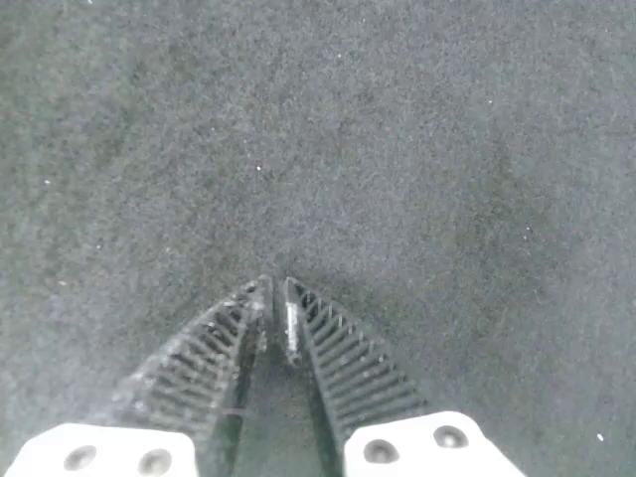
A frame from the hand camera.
| the spot at pixel column 277, row 106 camera distance | 13.7 cm |
| depth reading for the spot at pixel column 214, row 84 | 13.3 cm |
| dist the spot at pixel column 214, row 84 to the spot at pixel column 522, row 30 | 11.0 cm |
| the spot at pixel column 135, row 315 to the spot at pixel column 277, row 106 dist | 7.3 cm |
| shallower of the spot at pixel column 135, row 315 and the spot at pixel column 522, row 30 | The spot at pixel column 135, row 315 |
| camera-to-spot at pixel column 258, row 110 distance | 13.6 cm |
| the spot at pixel column 533, row 147 camera range | 15.7 cm |
| estimated 3D distance, the spot at pixel column 258, row 110 to the spot at pixel column 533, row 147 | 9.5 cm |
